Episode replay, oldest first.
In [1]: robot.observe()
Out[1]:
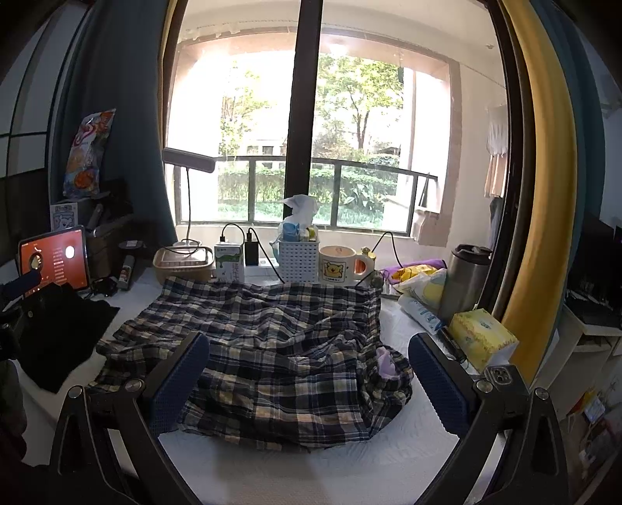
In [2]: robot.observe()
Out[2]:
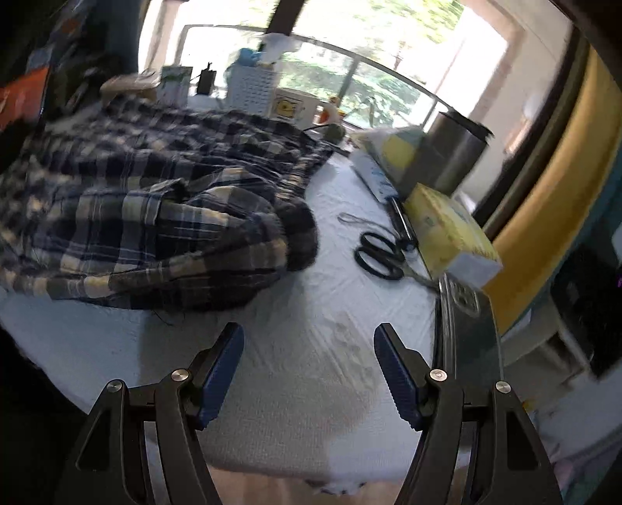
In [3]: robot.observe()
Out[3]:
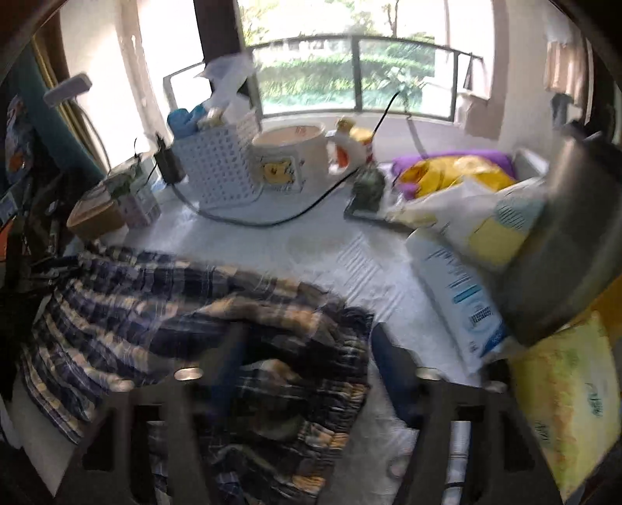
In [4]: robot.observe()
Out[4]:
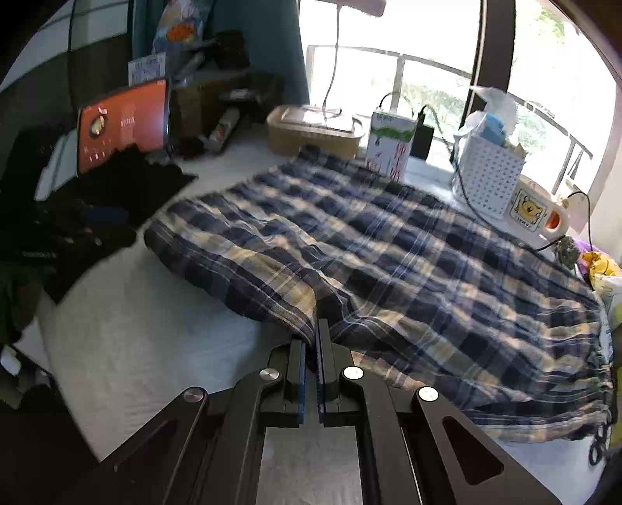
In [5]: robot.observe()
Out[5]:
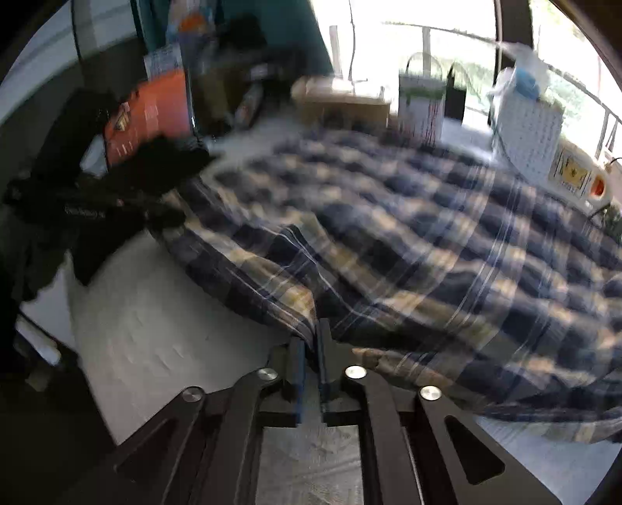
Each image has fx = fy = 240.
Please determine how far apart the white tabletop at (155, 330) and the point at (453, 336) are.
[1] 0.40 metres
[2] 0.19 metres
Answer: 2
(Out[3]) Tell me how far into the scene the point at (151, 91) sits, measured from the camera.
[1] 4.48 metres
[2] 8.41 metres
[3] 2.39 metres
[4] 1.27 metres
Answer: 4
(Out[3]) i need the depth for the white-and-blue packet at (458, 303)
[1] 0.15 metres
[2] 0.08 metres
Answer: 1
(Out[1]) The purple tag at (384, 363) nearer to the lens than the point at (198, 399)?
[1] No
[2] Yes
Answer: 1
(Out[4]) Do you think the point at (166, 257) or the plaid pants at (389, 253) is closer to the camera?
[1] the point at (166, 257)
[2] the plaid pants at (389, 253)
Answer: 1
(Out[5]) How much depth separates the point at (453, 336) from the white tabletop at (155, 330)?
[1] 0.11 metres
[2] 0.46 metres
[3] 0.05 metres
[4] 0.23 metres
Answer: 3
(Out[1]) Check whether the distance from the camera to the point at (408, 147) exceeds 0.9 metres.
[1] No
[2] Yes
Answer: 2
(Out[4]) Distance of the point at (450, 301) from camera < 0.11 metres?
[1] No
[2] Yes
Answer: 1
